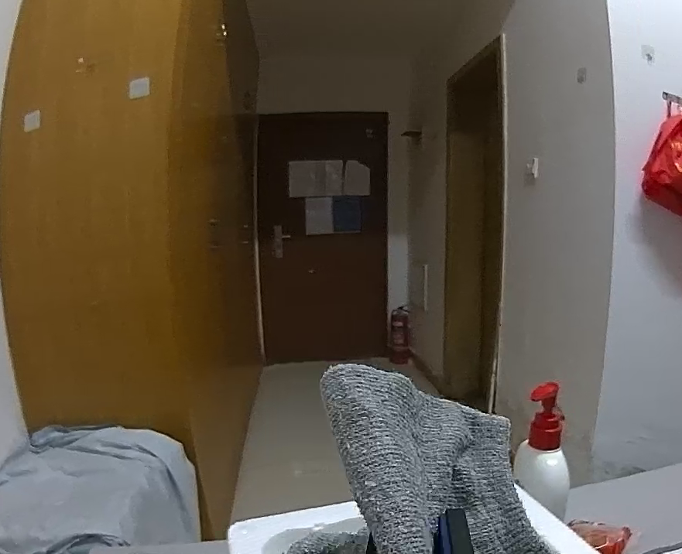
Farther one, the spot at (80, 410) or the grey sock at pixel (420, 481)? That would be the spot at (80, 410).
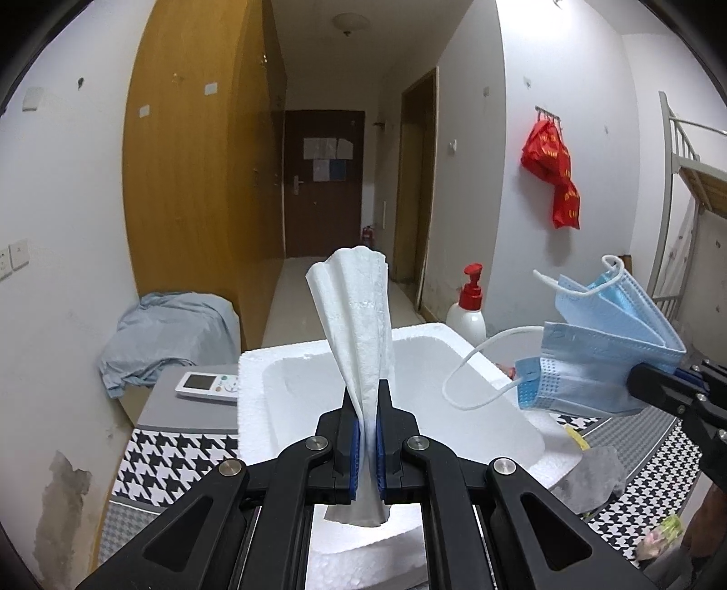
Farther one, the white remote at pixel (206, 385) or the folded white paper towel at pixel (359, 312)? That would be the white remote.
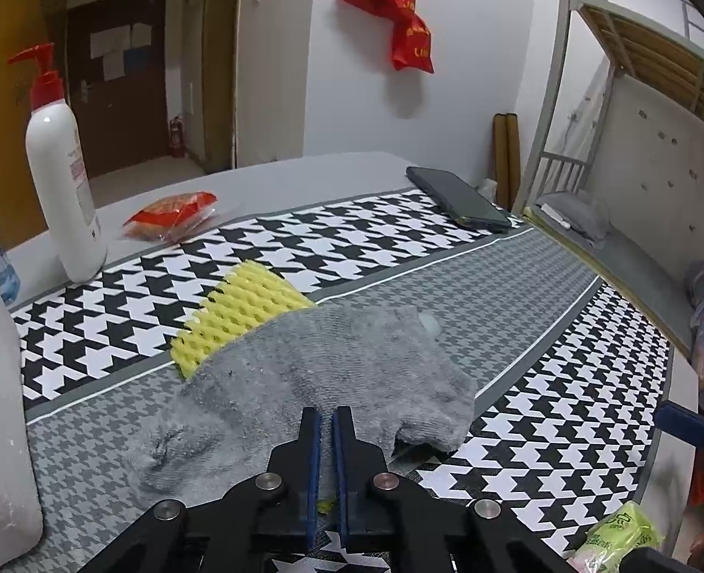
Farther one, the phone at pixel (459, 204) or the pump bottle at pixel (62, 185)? That would be the phone.
